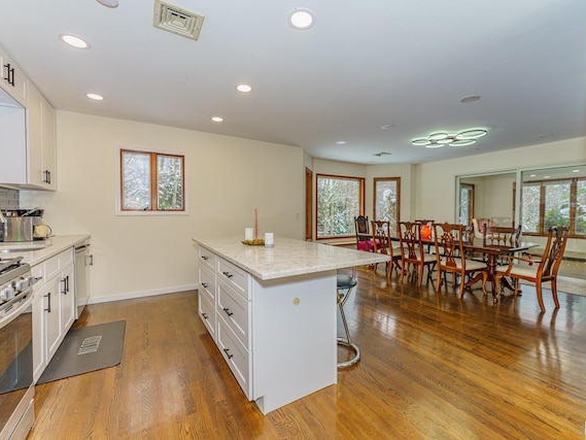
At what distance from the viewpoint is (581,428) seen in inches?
58.9

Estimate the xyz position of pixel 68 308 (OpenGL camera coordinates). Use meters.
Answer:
(-2.10, -0.83, -2.70)

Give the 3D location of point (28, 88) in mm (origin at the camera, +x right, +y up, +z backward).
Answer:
(-2463, 1229, -2695)

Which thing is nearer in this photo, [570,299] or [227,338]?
[227,338]

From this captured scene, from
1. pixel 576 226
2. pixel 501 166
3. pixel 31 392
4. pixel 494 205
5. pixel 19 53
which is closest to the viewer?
pixel 31 392

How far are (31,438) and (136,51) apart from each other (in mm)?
2576

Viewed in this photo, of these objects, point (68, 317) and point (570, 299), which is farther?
point (570, 299)

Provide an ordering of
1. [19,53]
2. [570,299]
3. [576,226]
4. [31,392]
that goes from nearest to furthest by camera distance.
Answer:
[31,392]
[19,53]
[570,299]
[576,226]

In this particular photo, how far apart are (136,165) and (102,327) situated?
2175 mm

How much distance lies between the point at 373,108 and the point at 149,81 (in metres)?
2.44

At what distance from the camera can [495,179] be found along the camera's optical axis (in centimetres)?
711

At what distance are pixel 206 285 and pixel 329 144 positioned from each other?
11.8 feet

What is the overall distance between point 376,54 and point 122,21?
1.81 m

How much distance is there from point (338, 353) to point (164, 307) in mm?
2348

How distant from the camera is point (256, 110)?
346cm

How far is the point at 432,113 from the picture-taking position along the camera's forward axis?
356 centimetres

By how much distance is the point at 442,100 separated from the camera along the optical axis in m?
3.12

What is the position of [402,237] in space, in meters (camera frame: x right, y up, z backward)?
(1.84, -0.29, -4.67)

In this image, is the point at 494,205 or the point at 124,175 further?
the point at 494,205

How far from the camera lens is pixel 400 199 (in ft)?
24.5

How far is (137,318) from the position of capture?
321 centimetres

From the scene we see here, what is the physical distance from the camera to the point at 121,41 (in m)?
2.11

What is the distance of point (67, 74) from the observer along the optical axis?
2629 millimetres
